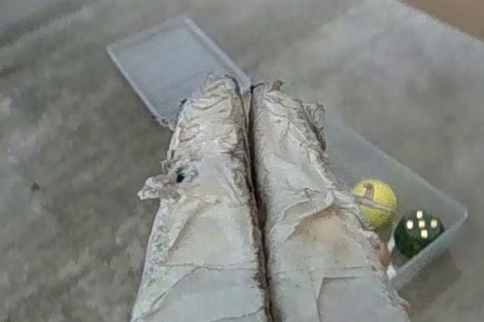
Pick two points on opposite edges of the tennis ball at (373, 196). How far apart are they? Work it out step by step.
Physical size ≈ 6.6 cm
Edges: (365, 179), (387, 223)
Size in the image = √((387 − 365)² + (223 − 179)²) = 49 px
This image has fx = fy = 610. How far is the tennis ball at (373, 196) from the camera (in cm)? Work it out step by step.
Distance = focal length × physical size / size in the image = 610 × 6.6 / 49 = 82.2 cm
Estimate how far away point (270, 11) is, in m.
1.262
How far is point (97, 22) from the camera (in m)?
1.311
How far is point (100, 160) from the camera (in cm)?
102.2
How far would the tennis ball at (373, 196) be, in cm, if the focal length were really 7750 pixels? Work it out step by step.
Distance = focal length × physical size / size in the image = 7750 × 6.6 / 49 = 1043.9 cm
